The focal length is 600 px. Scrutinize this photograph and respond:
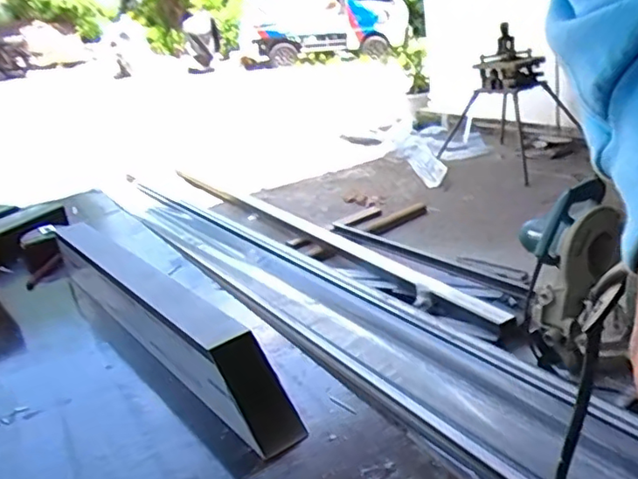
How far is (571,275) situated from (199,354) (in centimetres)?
138.5

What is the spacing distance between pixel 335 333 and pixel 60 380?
4.345ft

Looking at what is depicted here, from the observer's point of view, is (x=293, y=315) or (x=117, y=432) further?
(x=293, y=315)

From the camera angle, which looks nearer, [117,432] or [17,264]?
[117,432]

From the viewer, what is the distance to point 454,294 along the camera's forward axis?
2.219 m

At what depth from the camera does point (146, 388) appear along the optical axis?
619mm

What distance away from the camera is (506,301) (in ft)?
6.900

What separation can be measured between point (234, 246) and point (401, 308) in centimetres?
107.8

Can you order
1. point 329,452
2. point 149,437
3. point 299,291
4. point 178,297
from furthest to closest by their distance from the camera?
point 299,291
point 178,297
point 149,437
point 329,452

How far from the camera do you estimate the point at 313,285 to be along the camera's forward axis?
2.346 metres

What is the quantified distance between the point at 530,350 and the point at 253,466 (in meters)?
1.492

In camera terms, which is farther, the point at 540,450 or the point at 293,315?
the point at 293,315

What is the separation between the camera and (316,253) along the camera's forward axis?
9.749 feet

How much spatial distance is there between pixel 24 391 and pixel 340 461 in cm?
37.3

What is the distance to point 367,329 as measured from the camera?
1.962 meters

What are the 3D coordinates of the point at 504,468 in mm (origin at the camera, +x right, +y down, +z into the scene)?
(423, 521, 1366)

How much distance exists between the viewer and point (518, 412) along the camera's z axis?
150.1cm

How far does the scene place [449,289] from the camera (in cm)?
226.2

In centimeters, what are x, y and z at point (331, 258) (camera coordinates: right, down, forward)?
(6.1, 9.0, 286.9)

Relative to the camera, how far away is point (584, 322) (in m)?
1.738

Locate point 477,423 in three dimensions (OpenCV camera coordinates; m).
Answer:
(0.395, 0.458, 1.494)

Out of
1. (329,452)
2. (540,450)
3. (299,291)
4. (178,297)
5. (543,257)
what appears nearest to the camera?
(329,452)

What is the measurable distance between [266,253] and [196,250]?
34.8 cm
